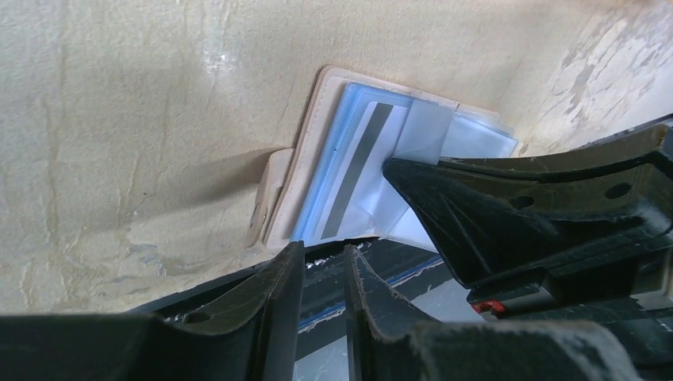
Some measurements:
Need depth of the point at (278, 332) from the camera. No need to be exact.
0.08m.
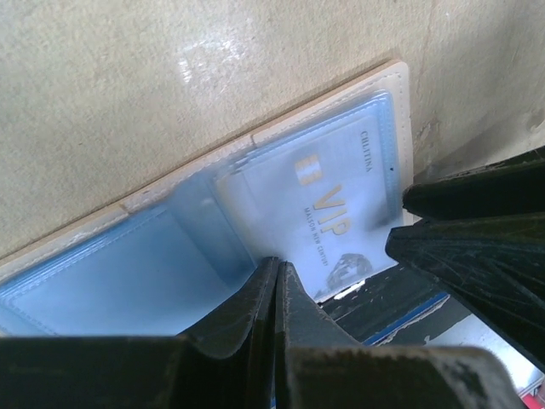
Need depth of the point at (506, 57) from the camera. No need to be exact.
0.14m.
